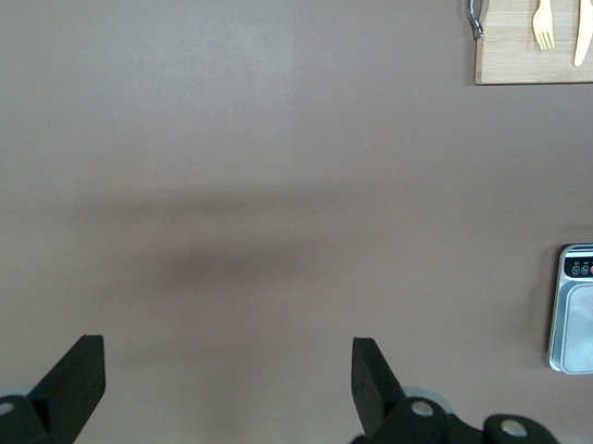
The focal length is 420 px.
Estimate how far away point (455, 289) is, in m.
0.626
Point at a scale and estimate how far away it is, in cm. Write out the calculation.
Position in the image: (575, 332)
Edge pixels: (574, 244), (574, 373)
Span in the image = 373 - 244 = 129 px
Actual span ≈ 19.8 cm
Distance from the camera = focal length · actual span / span in the image = 420 · 19.8 / 129 = 64.5 cm
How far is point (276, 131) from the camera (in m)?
0.564
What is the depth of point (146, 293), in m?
0.588
